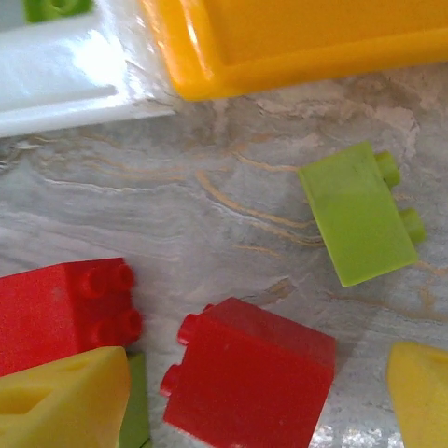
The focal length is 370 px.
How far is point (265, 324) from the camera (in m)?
0.109
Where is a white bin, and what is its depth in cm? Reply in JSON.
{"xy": [39, 79], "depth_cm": 10.3}
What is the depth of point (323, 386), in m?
0.090
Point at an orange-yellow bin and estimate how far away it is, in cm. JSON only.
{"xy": [327, 47], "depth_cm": 8.7}
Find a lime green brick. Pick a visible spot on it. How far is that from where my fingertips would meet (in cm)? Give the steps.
Where the fingertips would meet: at (258, 362), depth ≈ 9.3 cm
Lime green brick: at (357, 224), depth ≈ 8.8 cm
Forward = object depth - fingertip depth = 8.8 - 9.3 = -0.5 cm
Right of the fingertips ≈ 2.4 cm
Down from the fingertips ≈ -3.5 cm
Straight-line distance = sqrt(forward^2 + right^2 + down^2) = sqrt((-0.5)^2 + 2.4^2 + (-3.5)^2) = 4.3 cm
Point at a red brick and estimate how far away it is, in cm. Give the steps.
Location: (248, 378)
Opposite edges: (183, 357), (321, 410)
Apparent span = sqrt((321 - 183)^2 + (410 - 357)^2) = 148 px
Actual span ≈ 3.8 cm
Depth = focal length * actual span / apparent span = 370 * 3.8 / 148 = 9.5 cm
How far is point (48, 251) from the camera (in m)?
0.145
